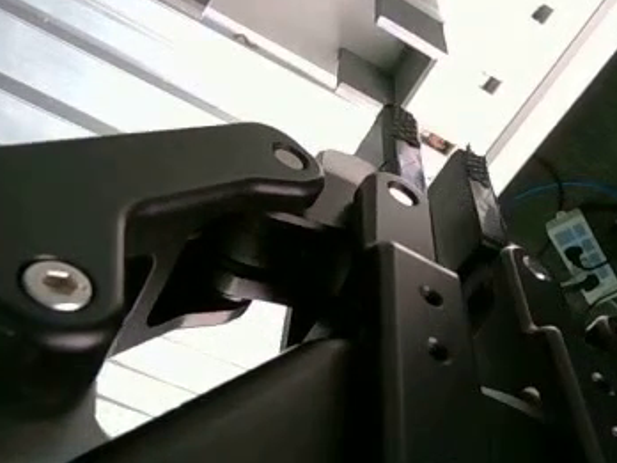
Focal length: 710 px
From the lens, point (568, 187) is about one thousand three hundred fourteen millimetres away.
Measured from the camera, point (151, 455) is sixty-six millimetres away.
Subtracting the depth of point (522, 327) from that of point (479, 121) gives two hundred forty-two millimetres.
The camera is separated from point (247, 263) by one hundred fifteen millimetres.
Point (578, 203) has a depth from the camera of one thousand three hundred thirty-one millimetres.
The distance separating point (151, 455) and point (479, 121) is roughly three hundred sixteen millimetres.
